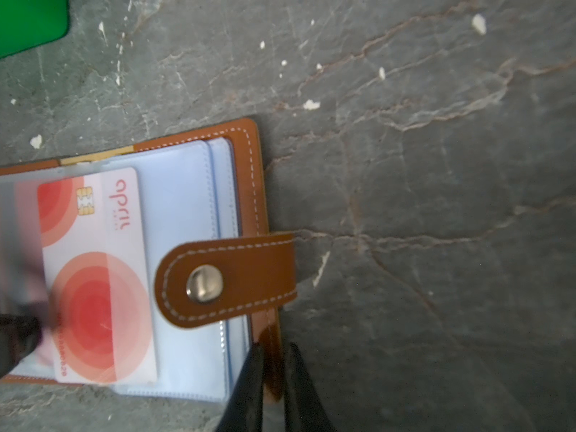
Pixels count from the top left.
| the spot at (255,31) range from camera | 99 mm |
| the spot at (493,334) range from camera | 85 mm |
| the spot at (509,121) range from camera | 83 mm |
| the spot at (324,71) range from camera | 94 mm |
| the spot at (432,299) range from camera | 88 mm |
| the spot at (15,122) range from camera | 123 mm |
